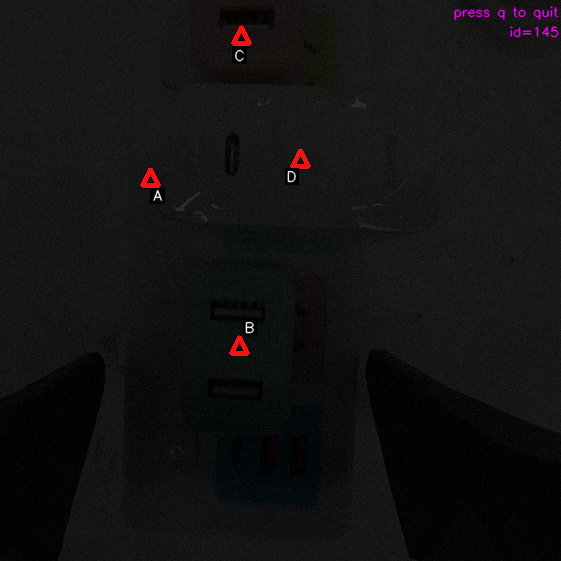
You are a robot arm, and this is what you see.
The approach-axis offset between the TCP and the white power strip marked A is 4.9 cm.
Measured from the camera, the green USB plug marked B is 10.6 cm away.
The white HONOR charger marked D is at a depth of 9.5 cm.
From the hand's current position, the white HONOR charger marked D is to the right.
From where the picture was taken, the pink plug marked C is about 10.4 cm away.
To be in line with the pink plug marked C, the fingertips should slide 0.4 cm to the right.
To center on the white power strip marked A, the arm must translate left.
